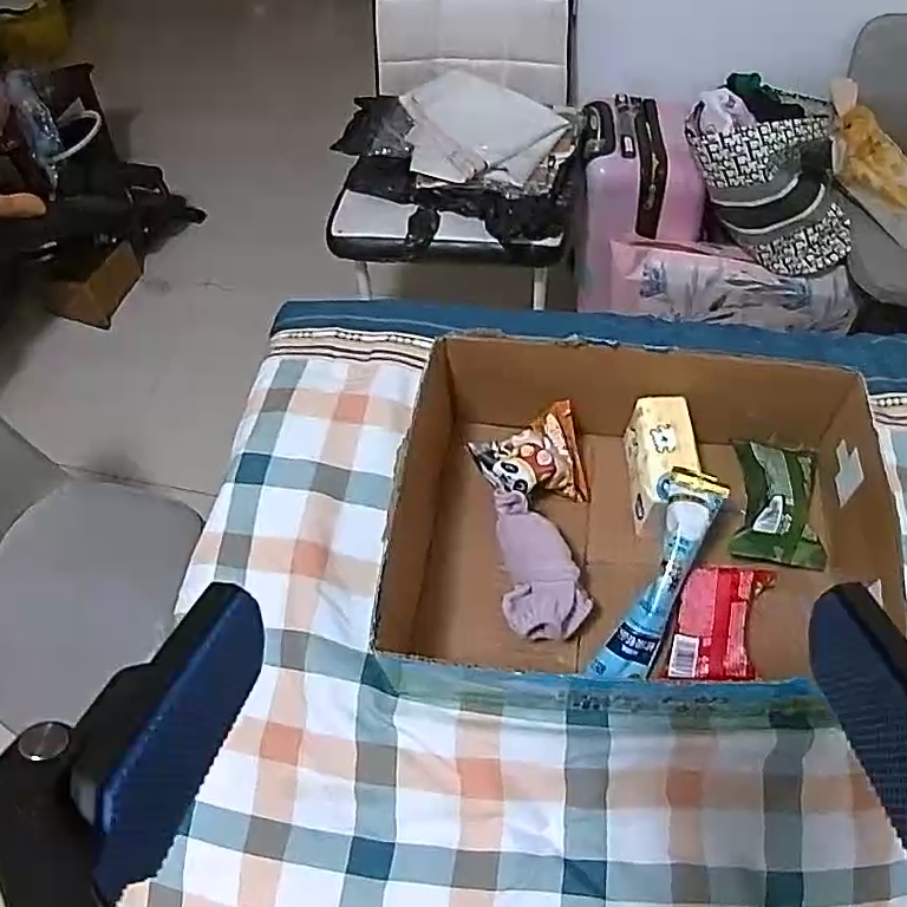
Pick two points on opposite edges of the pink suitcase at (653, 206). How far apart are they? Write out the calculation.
Real span ≈ 22.2 cm
Opposite edges: (584, 202), (704, 209)
Apparent span = √((704 − 584)² + (209 − 202)²) = 120 px
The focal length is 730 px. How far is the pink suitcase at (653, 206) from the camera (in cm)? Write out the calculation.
Depth = focal length × real span ÷ apparent span = 730 × 22.2 ÷ 120 = 135.1 cm
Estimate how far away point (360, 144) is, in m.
1.275
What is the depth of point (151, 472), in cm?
139.2
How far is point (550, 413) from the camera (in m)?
0.557
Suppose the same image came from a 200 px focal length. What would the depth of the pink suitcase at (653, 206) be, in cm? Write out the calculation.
Depth = focal length × real span ÷ apparent span = 200 × 22.2 ÷ 120 = 37.0 cm
